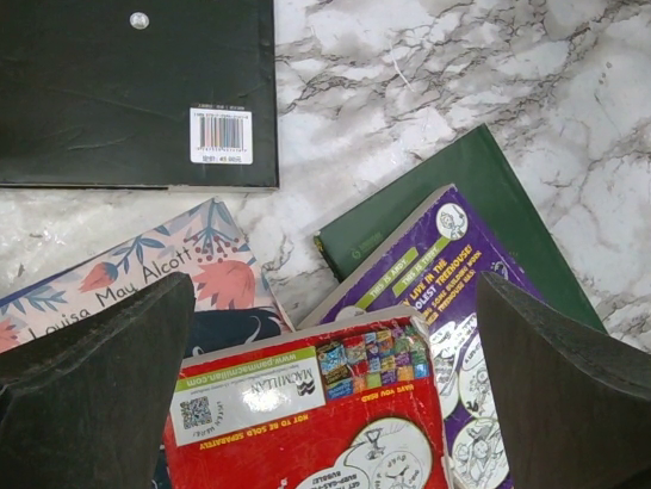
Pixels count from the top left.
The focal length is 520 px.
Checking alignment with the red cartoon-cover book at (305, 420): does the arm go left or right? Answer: Left
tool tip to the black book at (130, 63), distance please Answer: Around 208 millimeters
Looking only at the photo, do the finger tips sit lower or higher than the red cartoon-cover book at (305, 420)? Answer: Higher
